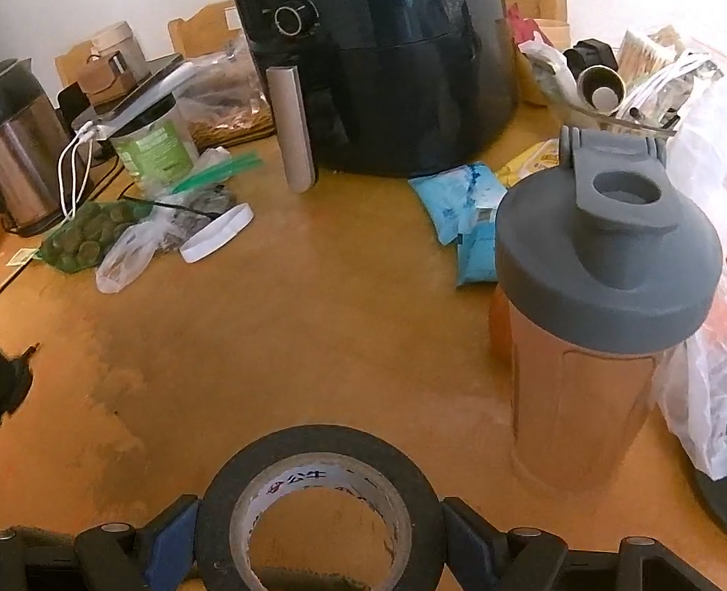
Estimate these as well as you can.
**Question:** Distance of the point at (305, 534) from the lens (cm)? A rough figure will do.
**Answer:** about 29 centimeters

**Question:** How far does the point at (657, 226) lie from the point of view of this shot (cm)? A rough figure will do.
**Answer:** about 13 centimeters

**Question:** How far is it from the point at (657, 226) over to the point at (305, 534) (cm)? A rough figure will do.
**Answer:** about 26 centimeters

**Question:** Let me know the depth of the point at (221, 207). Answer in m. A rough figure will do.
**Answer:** about 0.56 meters

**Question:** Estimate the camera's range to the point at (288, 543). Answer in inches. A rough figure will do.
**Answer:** about 11 inches

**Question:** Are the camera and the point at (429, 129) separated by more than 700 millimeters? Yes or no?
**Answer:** no

